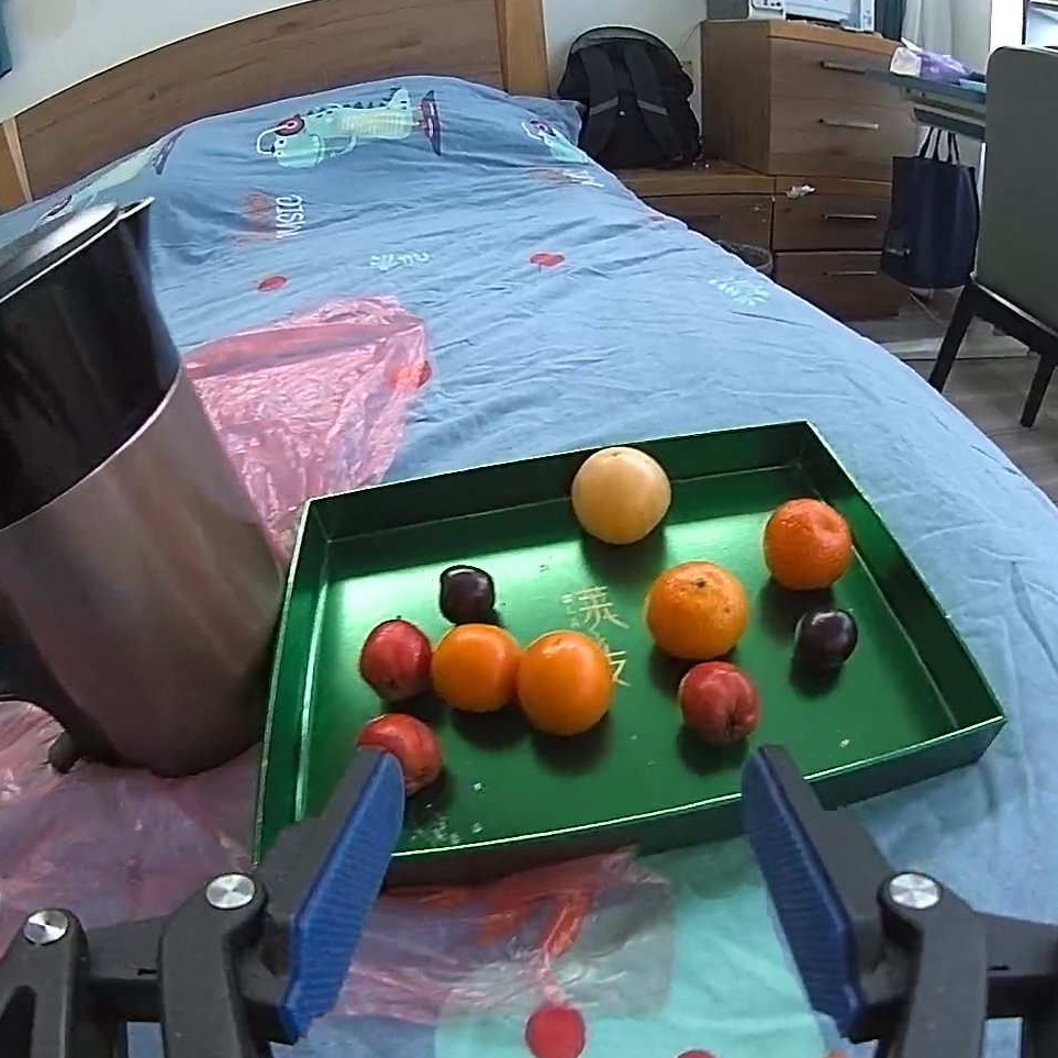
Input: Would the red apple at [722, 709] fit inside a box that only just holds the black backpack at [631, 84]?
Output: yes
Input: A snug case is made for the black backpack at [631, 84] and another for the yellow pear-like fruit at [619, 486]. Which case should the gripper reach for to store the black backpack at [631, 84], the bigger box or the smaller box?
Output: the bigger box
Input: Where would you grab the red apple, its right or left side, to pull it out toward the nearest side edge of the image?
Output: right
